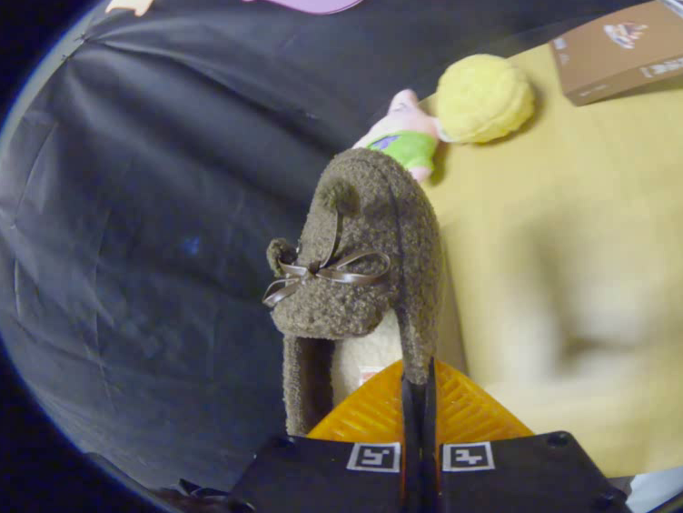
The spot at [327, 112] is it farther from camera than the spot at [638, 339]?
yes
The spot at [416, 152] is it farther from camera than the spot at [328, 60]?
no
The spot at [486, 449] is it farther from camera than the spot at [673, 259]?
no
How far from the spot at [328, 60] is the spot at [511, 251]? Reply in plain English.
They're about 684 millimeters apart.
